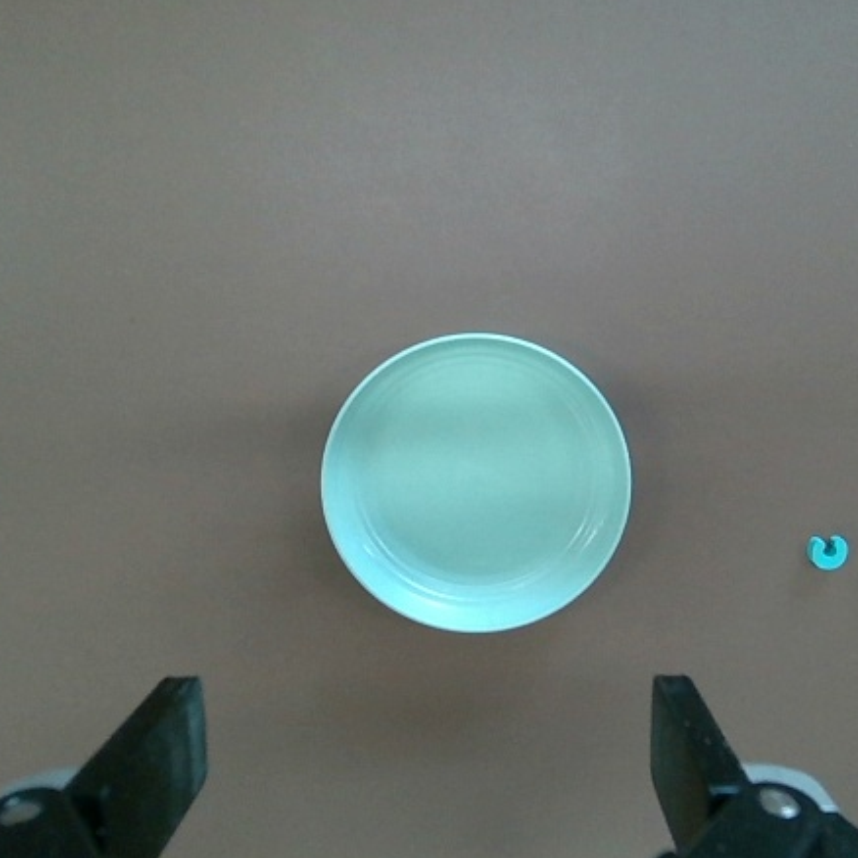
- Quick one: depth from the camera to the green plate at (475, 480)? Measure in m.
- about 0.507m
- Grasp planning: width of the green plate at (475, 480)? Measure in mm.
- about 197mm
